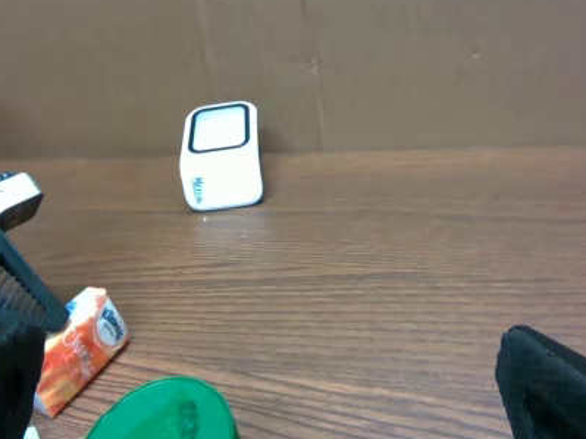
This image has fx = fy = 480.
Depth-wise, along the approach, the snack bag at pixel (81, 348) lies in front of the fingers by 7.0 inches.
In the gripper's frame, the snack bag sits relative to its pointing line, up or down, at 7.1 inches down.
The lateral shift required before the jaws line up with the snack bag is 5.3 inches left.
